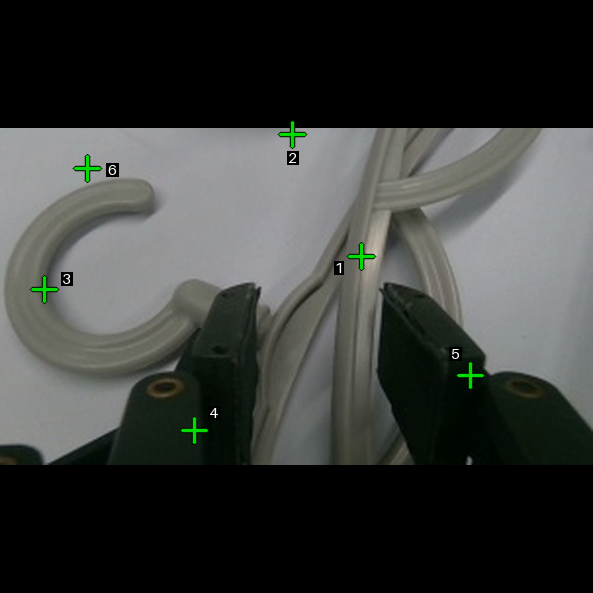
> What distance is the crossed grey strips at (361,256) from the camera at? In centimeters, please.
11.3 cm
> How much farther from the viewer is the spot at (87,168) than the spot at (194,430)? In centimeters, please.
8.5 cm
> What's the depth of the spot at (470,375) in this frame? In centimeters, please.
7.2 cm
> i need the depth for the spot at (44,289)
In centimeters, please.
12.4 cm
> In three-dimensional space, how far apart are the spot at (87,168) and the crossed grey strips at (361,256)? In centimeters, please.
10.1 cm
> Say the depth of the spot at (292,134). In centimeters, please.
15.3 cm
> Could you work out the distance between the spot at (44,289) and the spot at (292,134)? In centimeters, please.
9.8 cm
